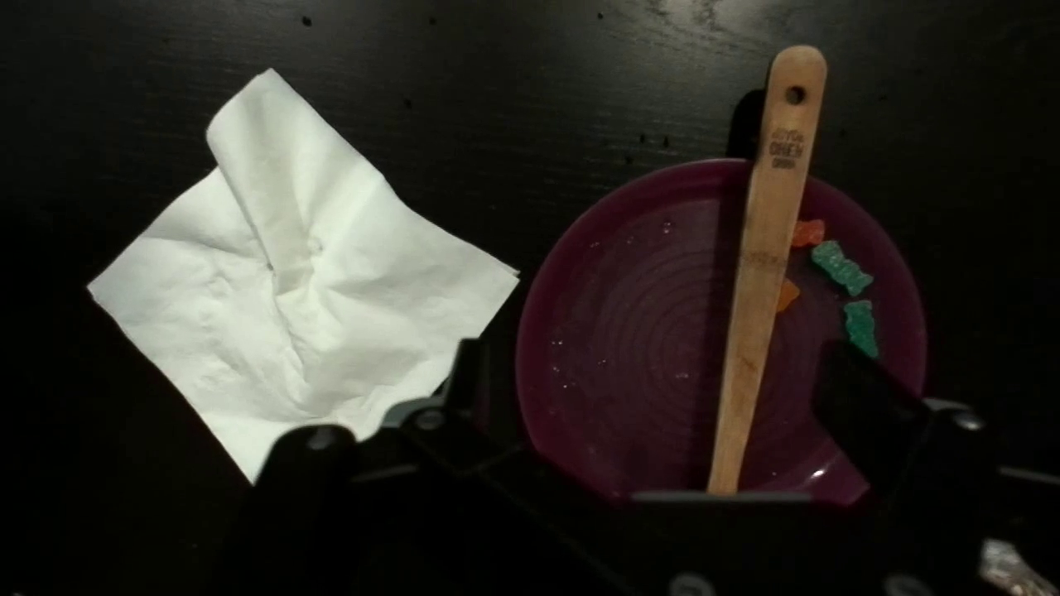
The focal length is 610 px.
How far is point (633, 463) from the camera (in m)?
0.309
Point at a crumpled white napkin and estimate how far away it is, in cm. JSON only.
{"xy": [323, 281], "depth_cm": 29.1}
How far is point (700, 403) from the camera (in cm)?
30.1
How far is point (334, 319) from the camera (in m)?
0.290
